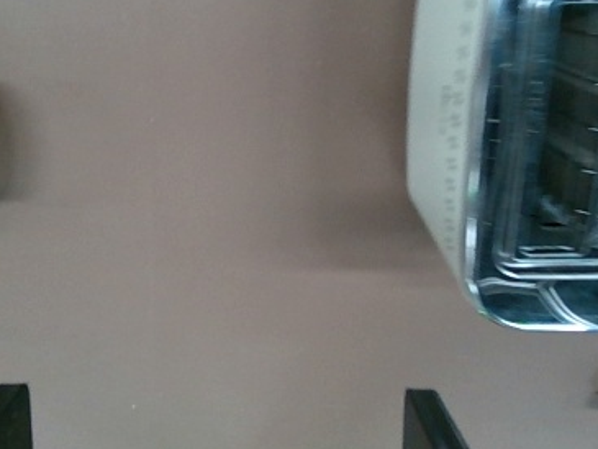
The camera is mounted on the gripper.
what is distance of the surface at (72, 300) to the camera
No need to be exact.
Approximately 57 centimetres
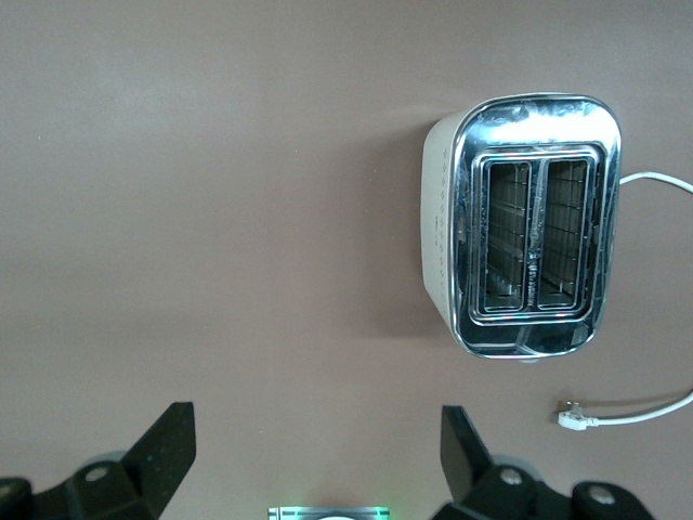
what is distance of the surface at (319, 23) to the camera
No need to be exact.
Approximately 50 centimetres
